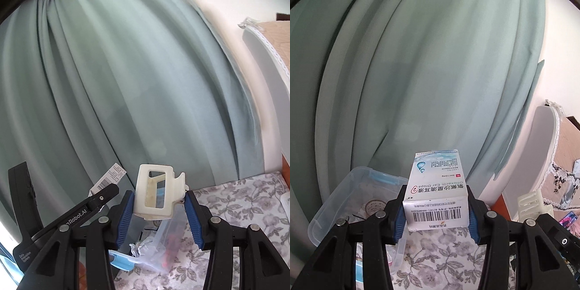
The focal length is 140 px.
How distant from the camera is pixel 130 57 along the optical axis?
0.441m

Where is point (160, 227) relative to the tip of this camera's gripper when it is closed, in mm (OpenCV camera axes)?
(25, 170, 188)

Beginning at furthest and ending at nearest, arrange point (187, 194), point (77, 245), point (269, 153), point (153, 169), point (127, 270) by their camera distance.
1. point (269, 153)
2. point (127, 270)
3. point (153, 169)
4. point (187, 194)
5. point (77, 245)

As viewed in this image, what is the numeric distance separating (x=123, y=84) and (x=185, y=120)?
26.9 cm

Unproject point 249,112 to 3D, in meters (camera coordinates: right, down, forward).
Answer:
(0.348, -0.119, 0.356)

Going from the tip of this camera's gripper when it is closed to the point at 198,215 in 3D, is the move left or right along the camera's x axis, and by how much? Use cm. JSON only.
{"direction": "right", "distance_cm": 2.0}

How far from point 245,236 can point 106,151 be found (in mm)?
563

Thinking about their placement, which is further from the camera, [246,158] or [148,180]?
[246,158]

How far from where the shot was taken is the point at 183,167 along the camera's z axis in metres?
0.548

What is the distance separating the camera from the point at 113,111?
22.17 inches

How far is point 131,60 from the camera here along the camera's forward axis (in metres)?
0.444

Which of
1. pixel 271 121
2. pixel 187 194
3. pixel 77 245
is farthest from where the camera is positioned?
pixel 271 121

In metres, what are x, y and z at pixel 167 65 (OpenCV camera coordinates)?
(0.070, -0.273, 0.404)

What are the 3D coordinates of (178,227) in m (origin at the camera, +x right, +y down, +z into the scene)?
(0.110, 0.280, 0.397)

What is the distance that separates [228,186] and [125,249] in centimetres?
50.3

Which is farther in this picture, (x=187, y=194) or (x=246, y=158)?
(x=246, y=158)

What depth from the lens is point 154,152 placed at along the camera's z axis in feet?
1.793

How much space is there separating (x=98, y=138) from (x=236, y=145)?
545 mm

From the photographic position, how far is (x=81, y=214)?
11.6cm

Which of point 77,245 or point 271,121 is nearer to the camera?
point 77,245

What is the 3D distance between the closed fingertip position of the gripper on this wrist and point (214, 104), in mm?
381

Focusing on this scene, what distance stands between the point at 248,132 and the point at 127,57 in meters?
0.523

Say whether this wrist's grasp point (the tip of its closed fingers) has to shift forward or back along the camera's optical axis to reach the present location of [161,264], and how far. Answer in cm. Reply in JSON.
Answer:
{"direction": "forward", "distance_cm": 15.2}

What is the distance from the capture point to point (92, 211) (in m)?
0.130

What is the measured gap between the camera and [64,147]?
1.649ft

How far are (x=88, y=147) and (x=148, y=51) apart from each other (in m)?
0.436

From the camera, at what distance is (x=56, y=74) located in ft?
1.548
